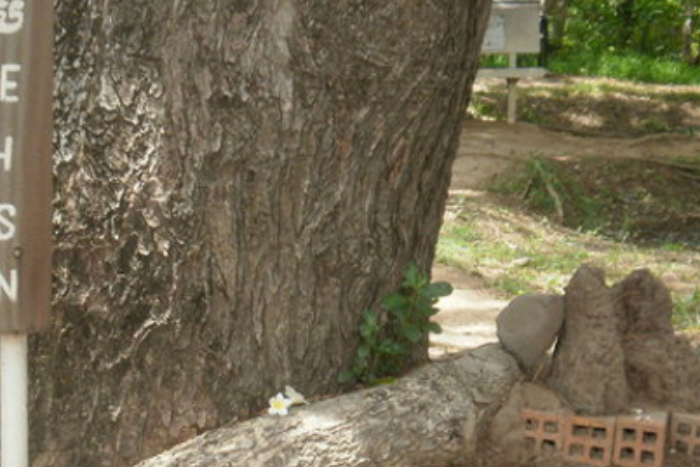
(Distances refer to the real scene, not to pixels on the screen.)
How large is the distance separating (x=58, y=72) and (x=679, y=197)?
10.5m

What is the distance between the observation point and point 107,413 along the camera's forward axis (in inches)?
141

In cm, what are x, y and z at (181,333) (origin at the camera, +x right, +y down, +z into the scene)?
(-49, 29, 358)

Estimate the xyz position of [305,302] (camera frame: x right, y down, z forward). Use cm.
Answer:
(-13, 21, 370)

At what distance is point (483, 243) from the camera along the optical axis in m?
9.60

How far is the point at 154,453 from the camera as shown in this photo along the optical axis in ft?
11.8

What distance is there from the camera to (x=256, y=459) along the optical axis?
342cm

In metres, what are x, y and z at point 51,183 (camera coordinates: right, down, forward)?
(-0.73, -0.12, 2.96)

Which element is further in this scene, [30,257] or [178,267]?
[178,267]

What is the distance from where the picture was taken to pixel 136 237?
3.54 m

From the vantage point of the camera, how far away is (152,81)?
11.6 ft

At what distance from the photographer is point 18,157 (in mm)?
2906

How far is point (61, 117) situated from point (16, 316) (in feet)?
2.82

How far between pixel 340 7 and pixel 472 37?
1.72 ft

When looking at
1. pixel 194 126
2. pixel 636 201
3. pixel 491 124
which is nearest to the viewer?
pixel 194 126

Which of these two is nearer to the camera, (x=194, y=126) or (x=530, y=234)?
(x=194, y=126)

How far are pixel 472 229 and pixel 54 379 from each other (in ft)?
22.2

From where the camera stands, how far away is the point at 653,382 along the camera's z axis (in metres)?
4.32

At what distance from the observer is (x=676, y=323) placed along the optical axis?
285 inches

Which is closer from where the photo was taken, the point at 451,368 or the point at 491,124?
the point at 451,368

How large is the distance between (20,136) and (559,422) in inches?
76.4

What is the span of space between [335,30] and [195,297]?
2.89ft

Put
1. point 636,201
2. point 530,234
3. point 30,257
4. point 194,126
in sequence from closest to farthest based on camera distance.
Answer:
point 30,257 → point 194,126 → point 530,234 → point 636,201
